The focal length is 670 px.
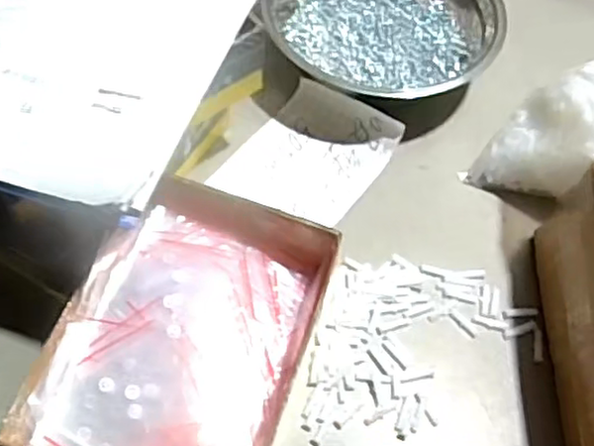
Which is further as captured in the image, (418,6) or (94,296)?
(418,6)

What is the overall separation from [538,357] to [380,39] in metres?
0.378

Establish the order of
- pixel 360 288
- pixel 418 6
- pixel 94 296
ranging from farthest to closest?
pixel 418 6 > pixel 360 288 > pixel 94 296

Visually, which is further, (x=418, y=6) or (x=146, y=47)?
(x=418, y=6)

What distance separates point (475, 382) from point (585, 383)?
83mm

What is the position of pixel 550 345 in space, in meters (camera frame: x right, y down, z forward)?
(0.212, 0.103, 0.581)

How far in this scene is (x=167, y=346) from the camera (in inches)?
19.74

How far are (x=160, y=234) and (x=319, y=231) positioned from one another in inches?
5.24

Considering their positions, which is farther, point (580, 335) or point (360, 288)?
point (360, 288)

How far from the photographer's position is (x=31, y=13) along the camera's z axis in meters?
0.533

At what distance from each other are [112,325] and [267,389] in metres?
0.129

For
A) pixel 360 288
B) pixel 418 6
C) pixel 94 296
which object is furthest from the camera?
pixel 418 6

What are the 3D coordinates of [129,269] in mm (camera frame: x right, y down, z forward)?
(-138, 37, 542)

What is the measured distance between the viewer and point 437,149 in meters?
0.696

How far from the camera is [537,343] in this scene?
587 millimetres

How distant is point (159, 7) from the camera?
1.824 feet

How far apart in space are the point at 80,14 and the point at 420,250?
36.3 cm

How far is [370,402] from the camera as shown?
0.551 m

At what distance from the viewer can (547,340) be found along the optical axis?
1.926ft

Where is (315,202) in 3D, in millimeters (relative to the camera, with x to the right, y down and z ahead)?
(16, -20, 653)

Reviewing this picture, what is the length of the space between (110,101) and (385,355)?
305 mm

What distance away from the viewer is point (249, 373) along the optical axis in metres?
0.506

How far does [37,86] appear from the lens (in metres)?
0.498
